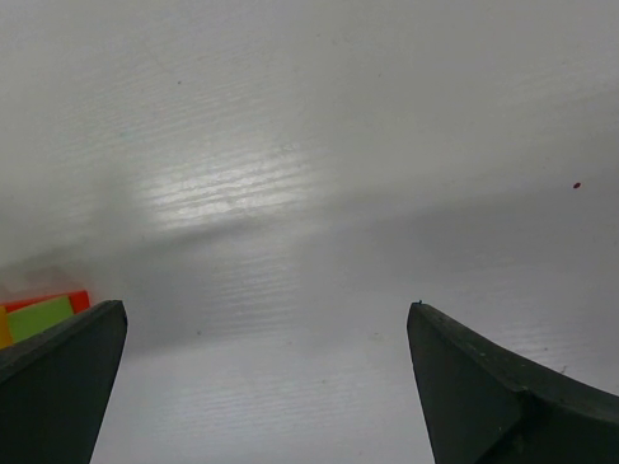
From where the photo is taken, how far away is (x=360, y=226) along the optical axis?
0.261 m

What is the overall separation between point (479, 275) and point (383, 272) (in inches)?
1.88

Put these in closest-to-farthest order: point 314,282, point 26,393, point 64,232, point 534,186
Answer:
point 26,393, point 534,186, point 314,282, point 64,232

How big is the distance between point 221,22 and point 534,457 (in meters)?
0.247

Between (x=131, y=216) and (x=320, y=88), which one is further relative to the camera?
(x=131, y=216)

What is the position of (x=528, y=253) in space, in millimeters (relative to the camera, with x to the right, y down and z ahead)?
(107, 11, 249)

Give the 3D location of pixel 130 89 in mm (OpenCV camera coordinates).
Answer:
(-99, -78, 272)

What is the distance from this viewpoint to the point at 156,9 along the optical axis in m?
0.265

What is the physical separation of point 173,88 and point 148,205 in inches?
2.59

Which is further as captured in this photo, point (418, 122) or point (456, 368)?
point (418, 122)

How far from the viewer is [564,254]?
0.246 metres

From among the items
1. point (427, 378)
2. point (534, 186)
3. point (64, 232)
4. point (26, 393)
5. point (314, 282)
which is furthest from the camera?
point (64, 232)

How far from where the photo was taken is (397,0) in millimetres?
245

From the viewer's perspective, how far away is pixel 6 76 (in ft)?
0.930

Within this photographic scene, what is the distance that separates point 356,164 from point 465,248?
69mm

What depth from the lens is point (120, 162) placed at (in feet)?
0.913

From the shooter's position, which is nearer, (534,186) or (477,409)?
(477,409)

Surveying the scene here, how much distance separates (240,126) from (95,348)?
6.50 inches

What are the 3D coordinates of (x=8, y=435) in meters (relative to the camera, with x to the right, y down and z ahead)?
(-0.054, 0.036, 0.084)

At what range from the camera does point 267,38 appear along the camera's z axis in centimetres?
25.7

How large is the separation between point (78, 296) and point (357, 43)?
0.210 m

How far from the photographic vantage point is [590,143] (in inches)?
9.41

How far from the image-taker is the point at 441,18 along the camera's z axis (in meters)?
0.243
